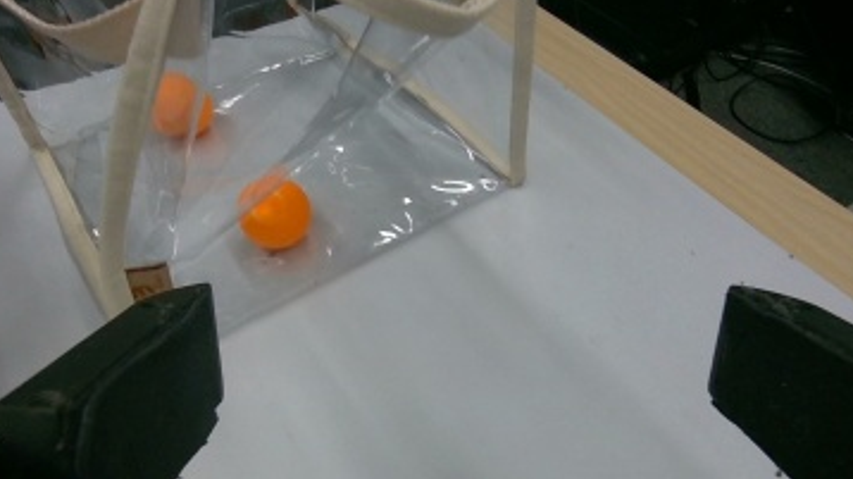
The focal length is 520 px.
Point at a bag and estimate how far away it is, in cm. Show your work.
Location: (265, 125)
Edge pixels: (36, 158), (522, 158)
Size in the image = 522 − 36 = 486 px
Physical size ≈ 31.5 cm
Distance from the camera = focal length × physical size / size in the image = 520 × 31.5 / 486 = 33.7 cm
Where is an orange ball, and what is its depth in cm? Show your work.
Location: (275, 218)
Edge pixels: (243, 232), (306, 194)
Size in the image = √((306 − 243)² + (232 − 194)²) = 74 px
Physical size ≈ 4.1 cm
Distance from the camera = focal length × physical size / size in the image = 520 × 4.1 / 74 = 28.8 cm
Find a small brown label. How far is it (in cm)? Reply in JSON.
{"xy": [148, 280], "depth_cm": 23.2}
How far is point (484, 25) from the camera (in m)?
0.452
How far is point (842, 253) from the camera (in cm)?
33.6
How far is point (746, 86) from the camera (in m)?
1.491
